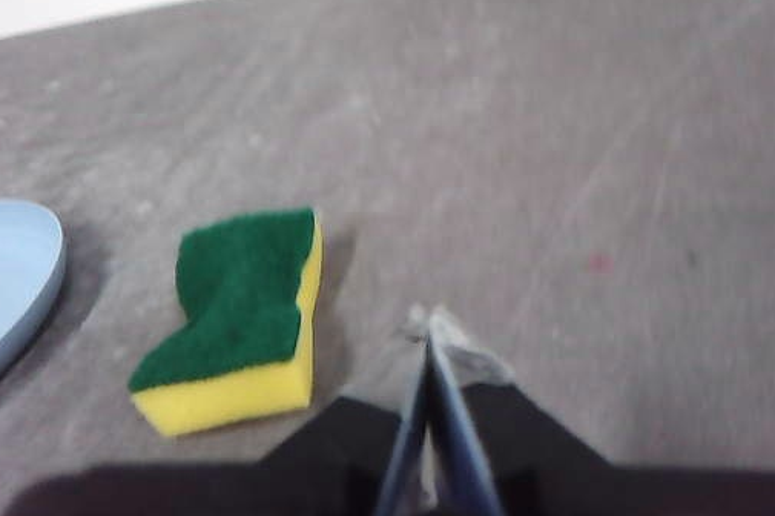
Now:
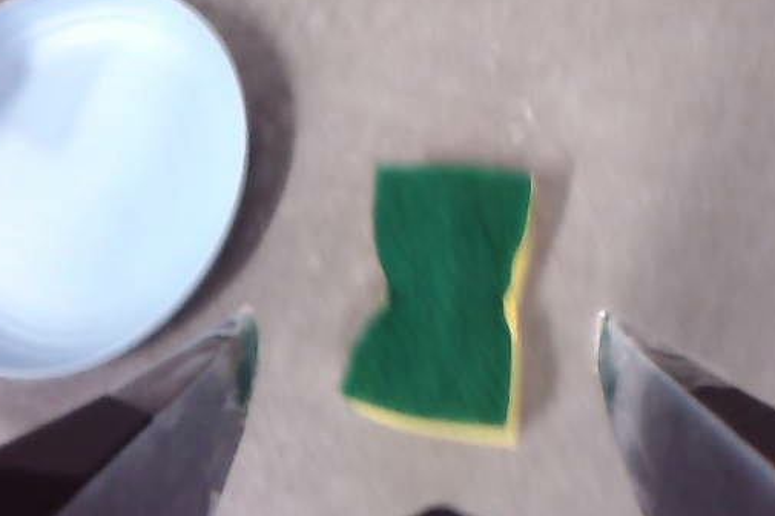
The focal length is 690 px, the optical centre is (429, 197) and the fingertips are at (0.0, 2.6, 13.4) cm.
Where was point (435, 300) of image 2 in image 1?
[227, 293]
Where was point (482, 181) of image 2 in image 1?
[272, 220]
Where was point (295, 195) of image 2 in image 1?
[106, 312]
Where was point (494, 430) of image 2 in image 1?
[279, 363]
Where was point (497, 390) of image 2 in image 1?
[284, 332]
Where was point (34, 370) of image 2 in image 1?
out of view
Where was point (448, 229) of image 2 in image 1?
[242, 250]
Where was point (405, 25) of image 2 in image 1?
[219, 194]
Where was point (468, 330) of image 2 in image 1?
[257, 304]
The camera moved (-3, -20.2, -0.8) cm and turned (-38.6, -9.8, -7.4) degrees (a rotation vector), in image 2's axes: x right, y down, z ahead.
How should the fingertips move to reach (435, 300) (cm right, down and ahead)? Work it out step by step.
Match in image 1: (227, 293)
Lens distortion: small
With the camera's turn undone = (227, 293) rotated by (38.6, 9.8, 7.4) degrees = (354, -231)
Disparity in y = -231 - 300 = -531 px
Pixels from centre = -231 - 197 = -428 px
Depth = (focal length · move down - pixels from centre · move ahead) / disparity = (690 · (-20.2) - (-428) · (-0.8)) / (-531) = (-13938 - 342.4) / (-531) = -14280.4 / (-531) = 26.9 cm
Right of the camera = (x - centre x) · depth / focal length = (435 - 429) · 26.9 / 690 = 0.2 cm
Down from the camera = (y - centre y) · depth / focal length = (300 - 197) · 26.9 / 690 = 4.0 cm
Offset = (right, down, depth) - fingertips = (0.2, 4.0, 26.9) - (0.0, 2.6, 13.4) = (0.2, 1.4, 13.5) cm
Between the fingers? no
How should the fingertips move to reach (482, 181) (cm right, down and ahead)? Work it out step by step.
Match in image 1: (272, 220)
Lens distortion: small
With the camera's turn undone = (272, 220) rotated by (38.6, 9.8, 7.4) degrees = (407, -329)
Disparity in y = -329 - 181 = -510 px
Pixels from centre = -329 - 197 = -526 px
Depth = (focal length · move down - pixels from centre · move ahead) / disparity = (690 · (-20.2) - (-526) · (-0.8)) / (-510) = (-13938 - 420.8) / (-510) = -14358.8 / (-510) = 28.2 cm
Right of the camera = (x - centre x) · depth / focal length = (482 - 429) · 28.2 / 690 = 2.2 cm
Down from the camera = (y - centre y) · depth / focal length = (181 - 197) · 28.2 / 690 = -0.7 cm
Offset = (right, down, depth) - fingertips = (2.2, -0.7, 28.2) - (0.0, 2.6, 13.4) = (2.2, -3.3, 14.8) cm
Between the fingers? no
